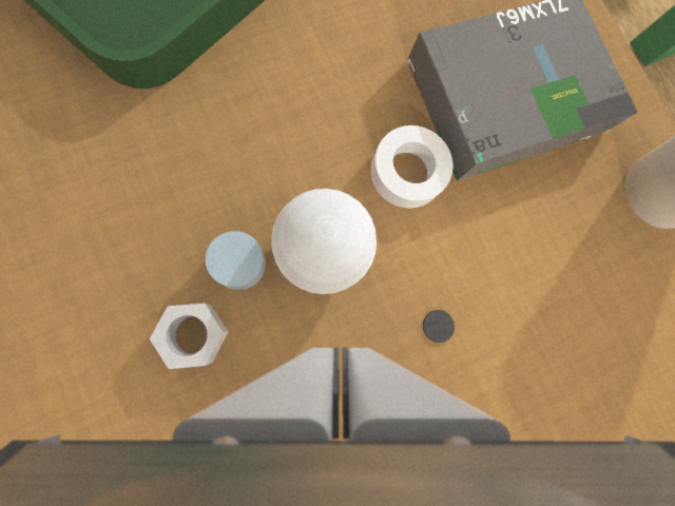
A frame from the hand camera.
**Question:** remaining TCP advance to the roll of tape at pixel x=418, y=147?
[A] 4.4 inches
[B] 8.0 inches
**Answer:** [B] 8.0 inches

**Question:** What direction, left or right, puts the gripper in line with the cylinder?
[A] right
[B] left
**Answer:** [B] left

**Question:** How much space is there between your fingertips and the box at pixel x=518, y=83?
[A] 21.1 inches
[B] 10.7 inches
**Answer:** [B] 10.7 inches

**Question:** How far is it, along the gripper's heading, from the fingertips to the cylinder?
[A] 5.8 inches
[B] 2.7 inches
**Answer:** [A] 5.8 inches

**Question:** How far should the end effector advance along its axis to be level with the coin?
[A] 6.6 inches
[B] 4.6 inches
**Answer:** [A] 6.6 inches

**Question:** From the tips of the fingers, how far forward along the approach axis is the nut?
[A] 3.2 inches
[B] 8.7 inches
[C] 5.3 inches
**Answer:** [C] 5.3 inches

